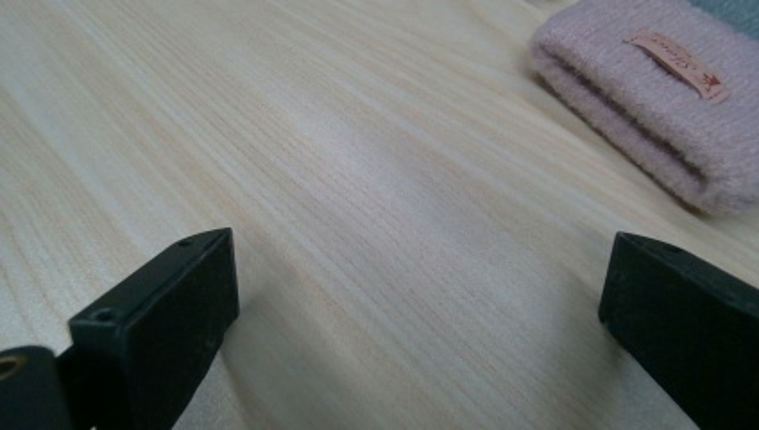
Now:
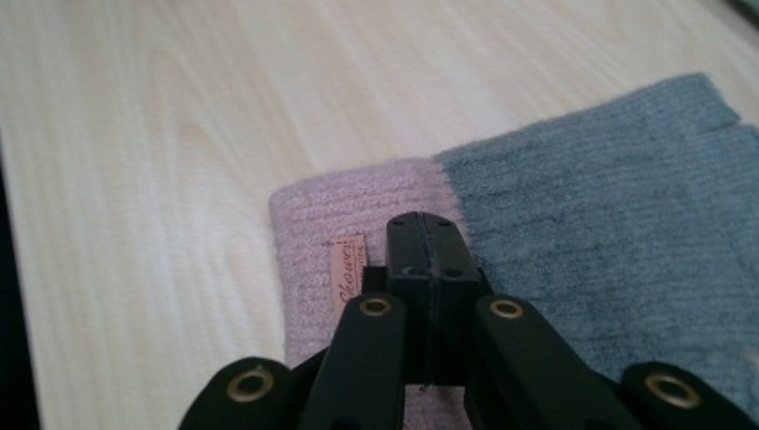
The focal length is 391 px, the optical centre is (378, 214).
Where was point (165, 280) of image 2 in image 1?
out of view
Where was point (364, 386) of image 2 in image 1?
on the gripper
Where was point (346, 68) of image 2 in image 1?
[77, 42]
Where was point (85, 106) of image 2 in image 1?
out of view
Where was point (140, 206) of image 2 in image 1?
out of view
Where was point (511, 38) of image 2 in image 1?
out of view
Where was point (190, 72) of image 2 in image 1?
out of view
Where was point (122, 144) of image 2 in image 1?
out of view
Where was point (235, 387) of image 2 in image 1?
on the gripper
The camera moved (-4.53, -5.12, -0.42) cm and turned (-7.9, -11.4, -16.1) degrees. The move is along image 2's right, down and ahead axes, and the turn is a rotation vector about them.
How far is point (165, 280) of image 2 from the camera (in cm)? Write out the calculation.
Match in image 1: out of view, so can't triangulate
Depth by eye ≈ 12.9 cm
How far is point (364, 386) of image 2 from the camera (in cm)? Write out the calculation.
Match in image 1: it moves with the camera, so can't triangulate
Depth by eye ≈ 5.2 cm
